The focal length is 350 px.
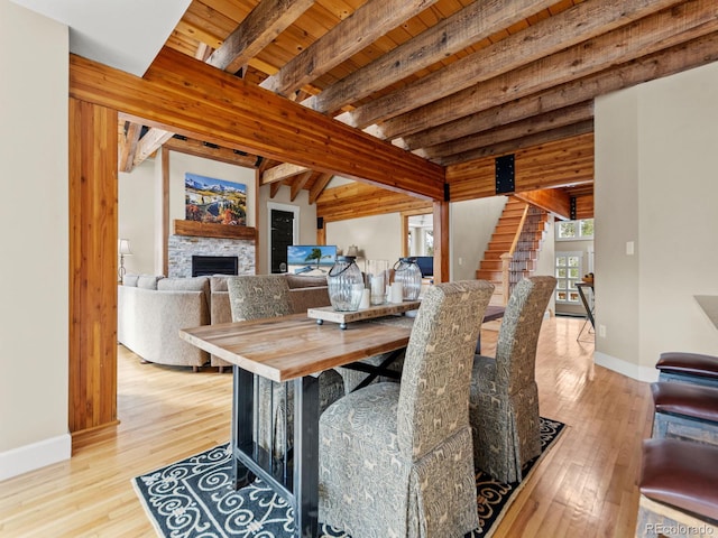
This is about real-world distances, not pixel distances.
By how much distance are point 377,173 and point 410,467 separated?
371 centimetres

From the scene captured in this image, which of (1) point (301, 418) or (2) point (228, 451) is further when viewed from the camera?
(2) point (228, 451)

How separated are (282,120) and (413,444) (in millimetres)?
3014

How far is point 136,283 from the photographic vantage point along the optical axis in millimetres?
4156

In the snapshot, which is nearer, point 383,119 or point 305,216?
point 383,119

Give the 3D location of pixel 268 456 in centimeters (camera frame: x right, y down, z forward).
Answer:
(-41, 86, 157)

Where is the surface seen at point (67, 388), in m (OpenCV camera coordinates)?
(-1.67, 0.69, 1.98)

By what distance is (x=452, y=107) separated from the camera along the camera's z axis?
376 centimetres

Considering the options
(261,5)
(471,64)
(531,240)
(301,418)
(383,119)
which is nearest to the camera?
(301,418)

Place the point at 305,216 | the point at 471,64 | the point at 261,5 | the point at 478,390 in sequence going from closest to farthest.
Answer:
the point at 478,390 → the point at 261,5 → the point at 471,64 → the point at 305,216

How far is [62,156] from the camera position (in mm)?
1946

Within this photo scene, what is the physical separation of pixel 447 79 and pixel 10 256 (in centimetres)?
339

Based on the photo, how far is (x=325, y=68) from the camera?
9.07 feet

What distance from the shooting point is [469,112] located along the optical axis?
12.1 feet

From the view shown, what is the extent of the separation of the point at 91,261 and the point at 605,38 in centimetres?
409

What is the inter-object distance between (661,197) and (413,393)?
3.36 meters

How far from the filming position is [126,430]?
7.32 ft

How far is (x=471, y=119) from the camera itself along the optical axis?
13.9 ft

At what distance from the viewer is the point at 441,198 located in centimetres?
555

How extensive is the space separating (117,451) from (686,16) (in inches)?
185

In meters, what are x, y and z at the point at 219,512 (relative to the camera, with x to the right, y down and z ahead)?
(-0.60, 1.05, 1.48)

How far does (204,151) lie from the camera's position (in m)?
6.66

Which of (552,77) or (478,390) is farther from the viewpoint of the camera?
(552,77)
